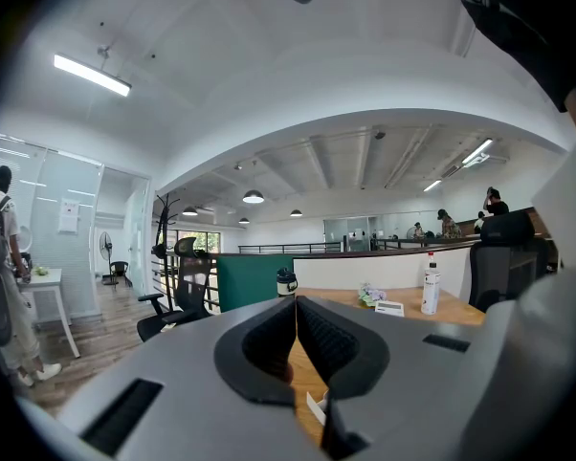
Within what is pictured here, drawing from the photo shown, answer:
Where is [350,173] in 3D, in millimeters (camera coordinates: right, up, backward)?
(2263, 2063, -4730)

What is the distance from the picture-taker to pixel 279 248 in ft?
20.66

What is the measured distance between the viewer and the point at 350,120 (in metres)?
1.02

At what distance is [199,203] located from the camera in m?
5.23

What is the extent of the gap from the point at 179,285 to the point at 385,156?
5279 millimetres

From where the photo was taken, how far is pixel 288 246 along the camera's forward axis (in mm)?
6157

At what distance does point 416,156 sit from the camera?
3070 mm

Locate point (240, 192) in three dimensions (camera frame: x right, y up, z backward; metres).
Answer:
(-1.925, 1.529, -5.580)

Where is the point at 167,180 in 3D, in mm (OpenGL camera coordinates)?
(-2081, 855, -1999)

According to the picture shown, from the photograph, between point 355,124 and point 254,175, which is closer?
point 355,124

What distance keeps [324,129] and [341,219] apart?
500.2cm

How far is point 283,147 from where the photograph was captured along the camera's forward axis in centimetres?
326.4

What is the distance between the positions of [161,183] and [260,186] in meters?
3.60

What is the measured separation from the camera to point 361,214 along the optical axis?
17.955ft

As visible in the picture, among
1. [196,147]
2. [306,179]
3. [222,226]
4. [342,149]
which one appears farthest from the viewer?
[222,226]

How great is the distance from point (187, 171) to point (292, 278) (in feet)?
7.04

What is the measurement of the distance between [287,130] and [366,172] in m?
4.50

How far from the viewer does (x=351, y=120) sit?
1018 mm

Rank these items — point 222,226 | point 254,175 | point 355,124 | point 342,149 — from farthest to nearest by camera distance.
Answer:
point 222,226 → point 254,175 → point 342,149 → point 355,124

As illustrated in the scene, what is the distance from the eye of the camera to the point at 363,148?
10.556 feet

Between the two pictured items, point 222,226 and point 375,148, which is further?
point 222,226

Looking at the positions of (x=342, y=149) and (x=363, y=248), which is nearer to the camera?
(x=342, y=149)

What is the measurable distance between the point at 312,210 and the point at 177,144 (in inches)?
202.38
